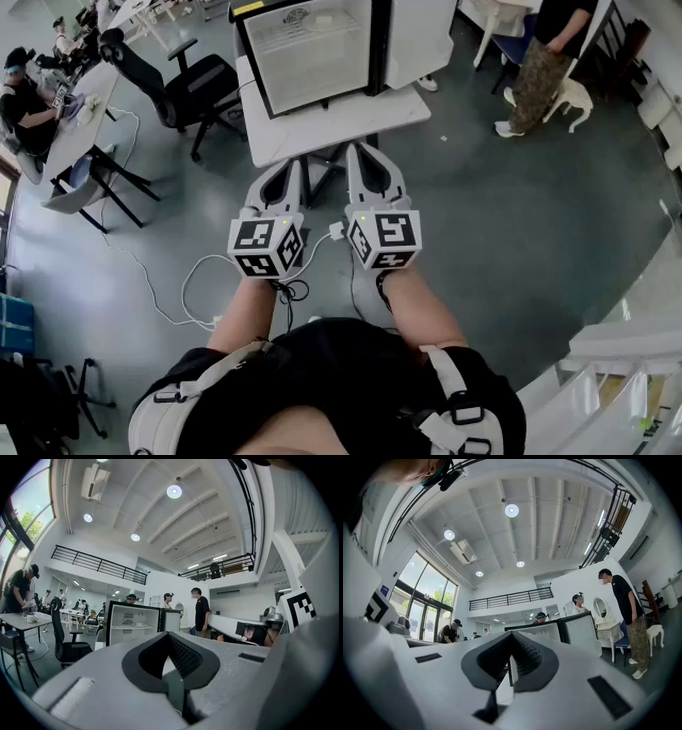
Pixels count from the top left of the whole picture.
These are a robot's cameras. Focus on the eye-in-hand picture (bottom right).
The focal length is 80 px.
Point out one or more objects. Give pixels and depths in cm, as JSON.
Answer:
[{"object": "fridge", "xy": [544, 631], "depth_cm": 69.7}]

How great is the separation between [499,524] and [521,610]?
5007 millimetres

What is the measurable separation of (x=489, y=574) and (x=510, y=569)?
5.613 ft

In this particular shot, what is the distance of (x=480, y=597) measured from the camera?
5.567 meters

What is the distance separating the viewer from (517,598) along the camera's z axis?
5060 mm

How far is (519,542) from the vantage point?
4.437 metres

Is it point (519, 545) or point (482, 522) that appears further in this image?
point (519, 545)

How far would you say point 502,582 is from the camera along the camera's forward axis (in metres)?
5.699

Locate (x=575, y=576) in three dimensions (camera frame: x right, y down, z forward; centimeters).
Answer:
(216.9, -57.7, 235.5)

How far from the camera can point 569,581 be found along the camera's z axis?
273.7 centimetres

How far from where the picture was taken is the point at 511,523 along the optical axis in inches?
135.49

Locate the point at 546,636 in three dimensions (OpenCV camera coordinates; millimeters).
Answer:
(320, 408, 676)

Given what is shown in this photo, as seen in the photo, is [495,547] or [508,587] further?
[508,587]

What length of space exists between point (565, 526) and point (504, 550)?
4.141 m

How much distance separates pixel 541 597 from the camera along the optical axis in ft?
15.922

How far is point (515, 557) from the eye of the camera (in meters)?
5.348

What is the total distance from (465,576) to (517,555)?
12.906 feet

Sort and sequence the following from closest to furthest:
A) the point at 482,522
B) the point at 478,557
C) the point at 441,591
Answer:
the point at 482,522 → the point at 441,591 → the point at 478,557
